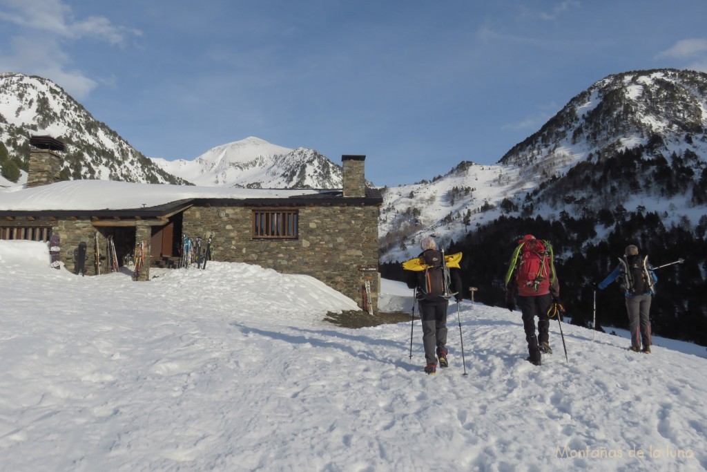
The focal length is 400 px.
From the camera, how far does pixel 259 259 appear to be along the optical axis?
17359 millimetres

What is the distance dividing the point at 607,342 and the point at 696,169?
214ft

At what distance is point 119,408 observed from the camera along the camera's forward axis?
14.8 feet

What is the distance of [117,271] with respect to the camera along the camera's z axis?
54.0 feet

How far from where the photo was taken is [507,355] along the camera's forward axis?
6320 mm

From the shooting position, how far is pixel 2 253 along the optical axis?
14.2 m

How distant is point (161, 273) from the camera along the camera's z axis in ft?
52.6

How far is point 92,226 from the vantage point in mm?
16078

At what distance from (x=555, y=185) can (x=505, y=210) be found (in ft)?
31.3

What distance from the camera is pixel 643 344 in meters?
6.86

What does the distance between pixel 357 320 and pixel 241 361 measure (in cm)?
815

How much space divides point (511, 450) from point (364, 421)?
58.4 inches

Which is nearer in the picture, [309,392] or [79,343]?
[309,392]

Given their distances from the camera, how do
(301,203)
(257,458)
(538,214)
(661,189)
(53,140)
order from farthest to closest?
(538,214) → (661,189) → (53,140) → (301,203) → (257,458)

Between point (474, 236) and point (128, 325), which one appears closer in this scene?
point (128, 325)

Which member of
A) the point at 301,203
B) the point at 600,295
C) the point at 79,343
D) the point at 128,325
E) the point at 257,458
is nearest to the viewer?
the point at 257,458

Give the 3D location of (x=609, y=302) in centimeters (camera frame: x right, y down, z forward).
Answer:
(1851, 480, 2928)

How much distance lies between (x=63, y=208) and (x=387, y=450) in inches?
714

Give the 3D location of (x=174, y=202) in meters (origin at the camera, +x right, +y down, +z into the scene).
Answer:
(-7.58, -1.43, 17.11)

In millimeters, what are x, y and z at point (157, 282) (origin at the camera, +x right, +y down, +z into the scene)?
(-6847, 1612, 14102)

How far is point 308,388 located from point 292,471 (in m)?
1.80

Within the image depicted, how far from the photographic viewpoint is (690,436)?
396cm
